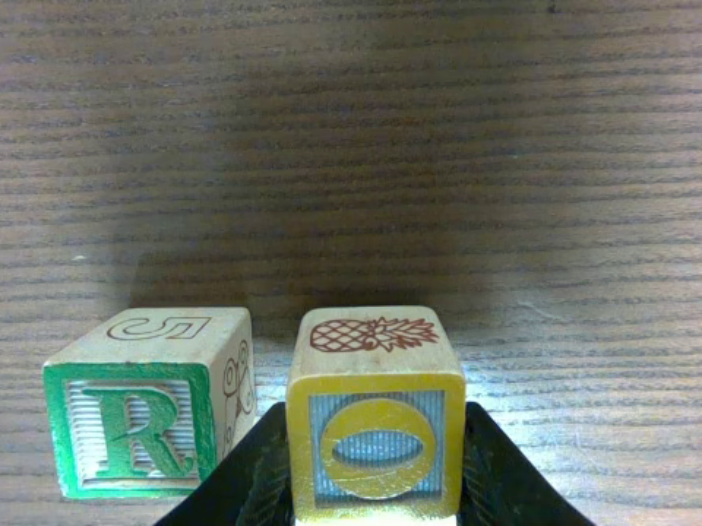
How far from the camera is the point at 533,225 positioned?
0.106 m

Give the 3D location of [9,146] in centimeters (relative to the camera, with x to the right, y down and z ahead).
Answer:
(-7.5, -2.5, 10.6)

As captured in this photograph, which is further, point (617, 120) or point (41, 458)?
point (41, 458)

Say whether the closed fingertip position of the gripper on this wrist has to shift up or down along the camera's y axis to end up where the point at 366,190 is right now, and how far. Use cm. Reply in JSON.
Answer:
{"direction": "up", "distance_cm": 5.0}

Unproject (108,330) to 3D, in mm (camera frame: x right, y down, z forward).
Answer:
(-50, 14, 99)

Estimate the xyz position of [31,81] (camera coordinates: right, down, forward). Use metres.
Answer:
(-0.068, -0.039, 0.102)

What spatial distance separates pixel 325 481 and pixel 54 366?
0.051 metres

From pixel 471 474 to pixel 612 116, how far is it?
8.0cm

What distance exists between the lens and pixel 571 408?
0.379ft

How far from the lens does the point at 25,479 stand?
0.125m

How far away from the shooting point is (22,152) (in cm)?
10.6

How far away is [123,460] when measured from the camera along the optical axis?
88mm

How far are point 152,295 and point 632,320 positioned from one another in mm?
113

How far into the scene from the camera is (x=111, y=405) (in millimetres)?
86

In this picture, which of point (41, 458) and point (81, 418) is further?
point (41, 458)

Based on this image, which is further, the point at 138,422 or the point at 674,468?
the point at 674,468

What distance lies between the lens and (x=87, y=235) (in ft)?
0.360

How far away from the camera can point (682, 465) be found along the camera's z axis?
118 mm

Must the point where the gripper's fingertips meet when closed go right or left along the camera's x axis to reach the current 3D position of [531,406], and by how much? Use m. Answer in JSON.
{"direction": "right", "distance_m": 0.042}

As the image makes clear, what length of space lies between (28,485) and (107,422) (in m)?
0.064

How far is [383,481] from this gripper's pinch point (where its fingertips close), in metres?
0.015

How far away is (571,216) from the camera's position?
0.344 ft

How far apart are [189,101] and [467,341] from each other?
8.2 centimetres

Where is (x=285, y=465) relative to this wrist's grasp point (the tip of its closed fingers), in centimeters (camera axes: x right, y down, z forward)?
(-1.4, 0.2, -1.0)

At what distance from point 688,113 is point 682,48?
0.013 m
